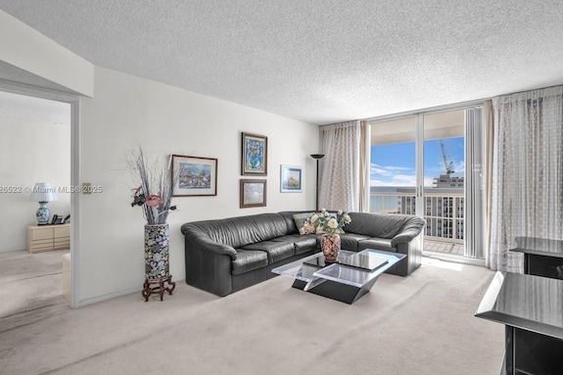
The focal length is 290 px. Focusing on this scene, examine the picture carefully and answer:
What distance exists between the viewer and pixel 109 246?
11.1ft

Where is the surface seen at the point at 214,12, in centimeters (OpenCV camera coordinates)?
(-51, -133, 222)

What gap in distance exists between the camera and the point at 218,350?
2256 mm

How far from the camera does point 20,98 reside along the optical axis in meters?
4.41

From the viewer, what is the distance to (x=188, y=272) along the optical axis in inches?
151

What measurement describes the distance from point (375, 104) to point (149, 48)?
3.32m

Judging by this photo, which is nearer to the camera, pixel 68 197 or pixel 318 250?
pixel 318 250

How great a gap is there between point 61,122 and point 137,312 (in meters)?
5.25

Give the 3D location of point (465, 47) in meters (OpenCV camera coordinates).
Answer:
(1.74, -1.32, 2.68)

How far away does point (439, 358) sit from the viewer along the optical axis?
210cm

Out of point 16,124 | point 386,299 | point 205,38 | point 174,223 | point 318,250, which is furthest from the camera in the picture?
point 16,124

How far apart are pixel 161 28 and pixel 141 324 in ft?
8.65

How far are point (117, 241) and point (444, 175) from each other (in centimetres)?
530

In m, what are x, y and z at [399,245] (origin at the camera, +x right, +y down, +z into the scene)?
(1.72, 0.84, 4.12)

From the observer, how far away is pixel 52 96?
3.02 m

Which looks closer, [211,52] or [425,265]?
[211,52]

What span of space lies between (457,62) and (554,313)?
2.83 metres

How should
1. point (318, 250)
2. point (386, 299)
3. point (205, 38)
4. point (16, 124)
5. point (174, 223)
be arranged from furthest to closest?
1. point (16, 124)
2. point (318, 250)
3. point (174, 223)
4. point (386, 299)
5. point (205, 38)

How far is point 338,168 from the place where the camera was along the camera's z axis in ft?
19.9

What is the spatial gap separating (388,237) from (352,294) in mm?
1999

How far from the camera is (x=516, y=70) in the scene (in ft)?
10.5

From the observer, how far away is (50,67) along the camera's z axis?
270 cm

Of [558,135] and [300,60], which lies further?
[558,135]
